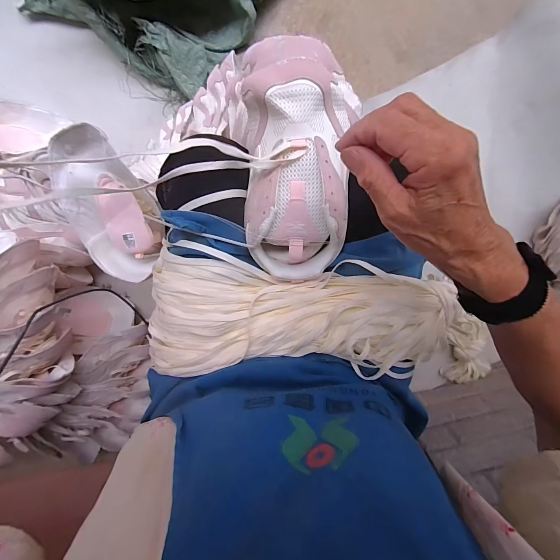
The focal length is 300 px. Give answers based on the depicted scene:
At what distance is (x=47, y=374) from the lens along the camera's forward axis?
2.071 feet

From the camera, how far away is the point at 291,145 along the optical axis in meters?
0.31

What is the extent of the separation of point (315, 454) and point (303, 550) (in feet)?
0.23

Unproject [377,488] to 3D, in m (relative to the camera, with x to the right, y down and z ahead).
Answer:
(0.069, 0.149, 0.212)

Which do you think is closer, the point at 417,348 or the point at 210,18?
the point at 417,348

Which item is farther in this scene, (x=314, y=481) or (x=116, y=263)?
(x=116, y=263)

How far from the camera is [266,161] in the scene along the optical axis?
0.31 metres

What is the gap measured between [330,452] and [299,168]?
26.9 centimetres

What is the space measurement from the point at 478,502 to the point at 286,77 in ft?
1.33

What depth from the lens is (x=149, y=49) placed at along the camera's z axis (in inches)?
26.11

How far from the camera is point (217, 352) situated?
37.4cm

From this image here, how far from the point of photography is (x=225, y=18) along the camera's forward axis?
0.71 m

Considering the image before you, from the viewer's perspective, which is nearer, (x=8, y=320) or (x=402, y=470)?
(x=402, y=470)

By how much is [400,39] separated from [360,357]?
79.5 centimetres

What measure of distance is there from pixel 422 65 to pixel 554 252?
54.6 centimetres

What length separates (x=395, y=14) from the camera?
0.71 meters

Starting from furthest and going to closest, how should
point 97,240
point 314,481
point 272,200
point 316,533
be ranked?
point 97,240 → point 272,200 → point 314,481 → point 316,533

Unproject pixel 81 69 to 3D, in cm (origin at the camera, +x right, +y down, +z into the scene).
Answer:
(-48.0, -50.8, 72.2)

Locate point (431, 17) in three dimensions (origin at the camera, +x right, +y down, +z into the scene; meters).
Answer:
(0.365, -0.632, 0.720)

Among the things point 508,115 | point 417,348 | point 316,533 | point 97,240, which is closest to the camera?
point 316,533

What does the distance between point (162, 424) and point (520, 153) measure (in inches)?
36.67

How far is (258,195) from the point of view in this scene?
0.33m

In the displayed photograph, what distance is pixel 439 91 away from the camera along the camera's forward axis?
73.7 cm
